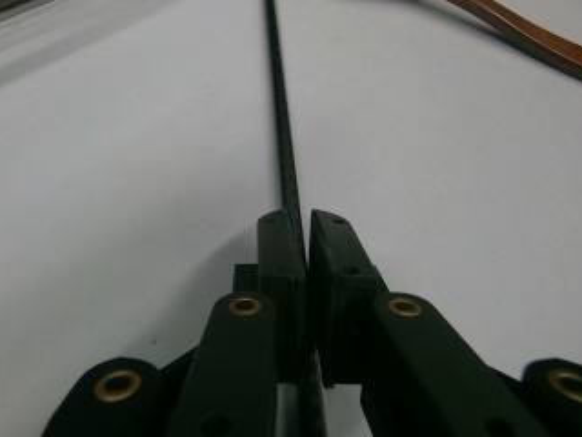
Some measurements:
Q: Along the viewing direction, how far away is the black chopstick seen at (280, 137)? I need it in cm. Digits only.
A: 13.5
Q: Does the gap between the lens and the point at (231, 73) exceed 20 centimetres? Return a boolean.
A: False
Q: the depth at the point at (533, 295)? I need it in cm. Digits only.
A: 12.2
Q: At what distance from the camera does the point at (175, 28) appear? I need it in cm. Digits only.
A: 15.3
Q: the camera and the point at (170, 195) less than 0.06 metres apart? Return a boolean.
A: False
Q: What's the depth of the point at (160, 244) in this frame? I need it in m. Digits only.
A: 0.111
